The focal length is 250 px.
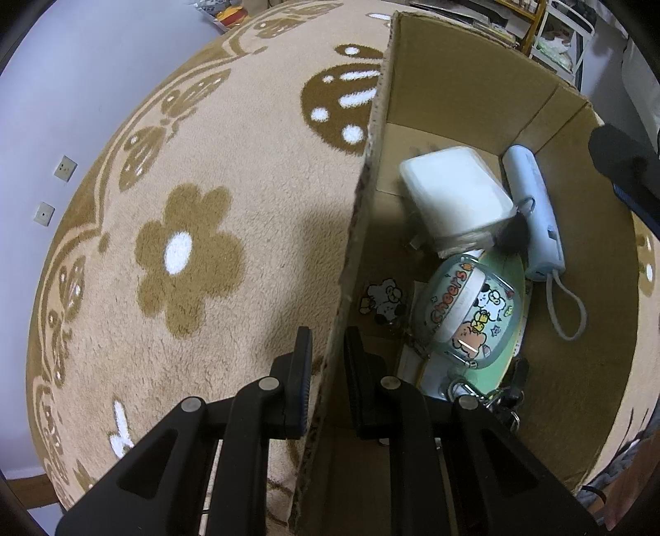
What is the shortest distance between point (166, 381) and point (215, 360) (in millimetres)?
55

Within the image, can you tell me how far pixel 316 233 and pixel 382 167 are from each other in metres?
0.070

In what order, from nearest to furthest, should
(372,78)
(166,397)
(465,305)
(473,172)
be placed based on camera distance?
(465,305), (473,172), (166,397), (372,78)

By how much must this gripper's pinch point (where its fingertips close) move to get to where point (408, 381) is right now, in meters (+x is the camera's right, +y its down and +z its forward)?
(0.049, 0.032, 0.006)

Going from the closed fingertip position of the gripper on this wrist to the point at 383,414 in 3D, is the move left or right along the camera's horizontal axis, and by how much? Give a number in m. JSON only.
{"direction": "right", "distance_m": 0.018}

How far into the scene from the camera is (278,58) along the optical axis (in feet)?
0.715

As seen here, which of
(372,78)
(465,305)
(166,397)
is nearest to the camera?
(465,305)

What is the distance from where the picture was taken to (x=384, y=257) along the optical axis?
0.163m

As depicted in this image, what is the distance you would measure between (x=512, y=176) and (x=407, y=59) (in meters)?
0.115

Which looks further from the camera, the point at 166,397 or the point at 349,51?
the point at 349,51

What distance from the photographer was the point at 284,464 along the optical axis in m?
0.144

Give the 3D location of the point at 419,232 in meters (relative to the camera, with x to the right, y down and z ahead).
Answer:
(0.059, -0.024, 0.155)

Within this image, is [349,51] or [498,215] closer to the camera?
[498,215]

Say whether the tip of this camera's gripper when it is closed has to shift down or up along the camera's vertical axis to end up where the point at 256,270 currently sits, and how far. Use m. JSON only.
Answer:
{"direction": "up", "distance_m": 0.034}

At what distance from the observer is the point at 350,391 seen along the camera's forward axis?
0.081 metres

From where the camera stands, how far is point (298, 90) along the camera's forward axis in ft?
0.653

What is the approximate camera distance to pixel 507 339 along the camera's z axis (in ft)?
0.344

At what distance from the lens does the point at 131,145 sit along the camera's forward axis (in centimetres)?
23.0

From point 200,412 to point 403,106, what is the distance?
216 millimetres

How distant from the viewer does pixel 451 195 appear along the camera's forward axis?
5.26 inches

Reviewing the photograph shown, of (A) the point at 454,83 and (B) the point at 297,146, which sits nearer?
(A) the point at 454,83

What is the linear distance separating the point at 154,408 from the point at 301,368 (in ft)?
0.575

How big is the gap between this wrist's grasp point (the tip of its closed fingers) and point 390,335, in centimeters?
4.7

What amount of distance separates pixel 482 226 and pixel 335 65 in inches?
8.45

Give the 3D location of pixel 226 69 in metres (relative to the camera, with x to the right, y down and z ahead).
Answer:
(-0.129, -0.257, 0.232)

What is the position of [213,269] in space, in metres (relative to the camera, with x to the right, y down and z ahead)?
(-0.083, 0.000, 0.173)

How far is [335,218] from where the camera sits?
0.559 ft
